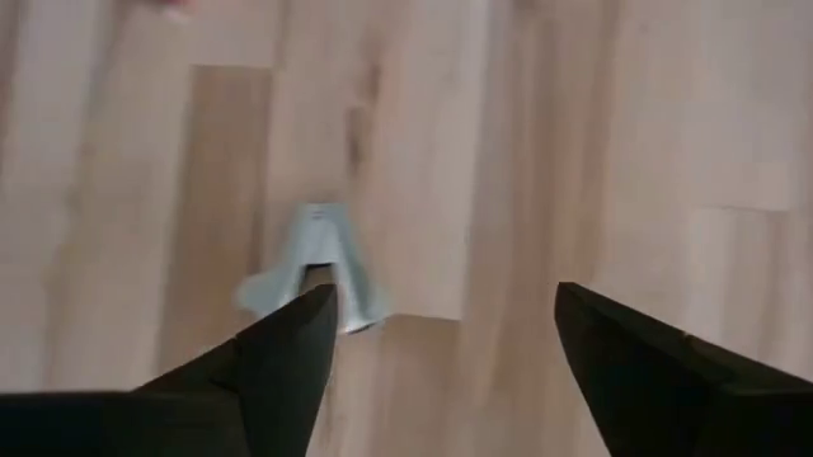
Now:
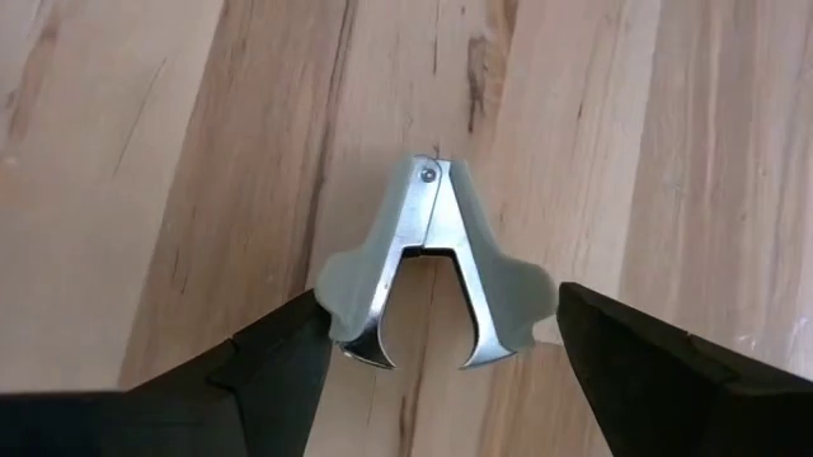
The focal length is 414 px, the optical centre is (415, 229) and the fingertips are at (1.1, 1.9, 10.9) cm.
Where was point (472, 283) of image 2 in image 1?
[345, 282]
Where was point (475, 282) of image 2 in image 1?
[347, 281]
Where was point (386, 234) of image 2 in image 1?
[291, 257]
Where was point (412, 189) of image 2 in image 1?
[307, 227]
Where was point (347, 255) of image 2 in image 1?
[261, 276]
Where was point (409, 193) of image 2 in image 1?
[305, 230]
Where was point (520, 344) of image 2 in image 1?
[376, 318]
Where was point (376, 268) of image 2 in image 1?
[285, 279]
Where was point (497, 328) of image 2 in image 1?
[359, 308]
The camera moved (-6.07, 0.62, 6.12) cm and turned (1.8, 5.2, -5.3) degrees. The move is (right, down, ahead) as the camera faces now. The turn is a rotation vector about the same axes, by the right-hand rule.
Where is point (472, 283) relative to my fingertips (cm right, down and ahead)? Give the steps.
Same point in image 1: (345, 282)
Lens distortion: small
With the camera's turn undone = (345, 282) rotated by (-1.8, -5.2, 5.3) degrees = (300, 288)
Parallax in x = 300 - 472 = -172 px
Pixels from centre = 300 - 415 = -115 px
Depth = (focal length · move right - pixels from centre · move ahead) / parallax = (414 · (-6.07) - (-115) · 6.12) / (-172) = (-2512.98 - (-703.8)) / (-172) = -1809.18 / (-172) = 10.5 cm
Right of the camera = (x - centre x) · depth / focal length = (472 - 415) · 10.5 / 414 = 1.4 cm
Down from the camera = (y - centre y) · depth / focal length = (283 - 229) · 10.5 / 414 = 1.4 cm
Offset = (right, down, depth) - fingertips = (1.4, 1.4, 10.5) - (1.1, 1.9, 10.9) = (0.3, -0.5, -0.4) cm
Between the fingers? yes
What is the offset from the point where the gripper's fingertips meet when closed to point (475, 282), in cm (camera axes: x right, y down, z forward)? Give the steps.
Same point in image 1: (347, 281)
Lens distortion: small
With the camera's turn undone = (347, 281) rotated by (-1.8, -5.2, 5.3) degrees = (302, 287)
Parallax in x = 302 - 475 = -173 px
Pixels from centre = 302 - 415 = -113 px
Depth = (focal length · move right - pixels from centre · move ahead) / parallax = (414 · (-6.07) - (-113) · 6.12) / (-173) = (-2512.98 - (-691.56)) / (-173) = -1821.42 / (-173) = 10.5 cm
Right of the camera = (x - centre x) · depth / focal length = (475 - 415) · 10.5 / 414 = 1.5 cm
Down from the camera = (y - centre y) · depth / focal length = (282 - 229) · 10.5 / 414 = 1.3 cm
Offset = (right, down, depth) - fingertips = (1.5, 1.3, 10.5) - (1.1, 1.9, 10.9) = (0.4, -0.6, -0.4) cm
Between the fingers? yes
